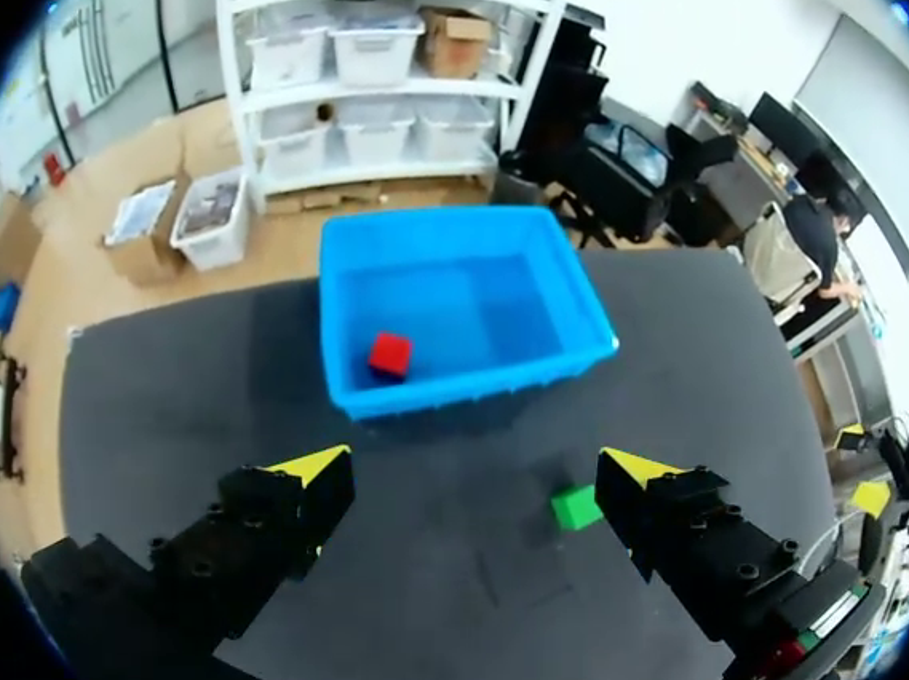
the red cube measured width - 0.031 m.
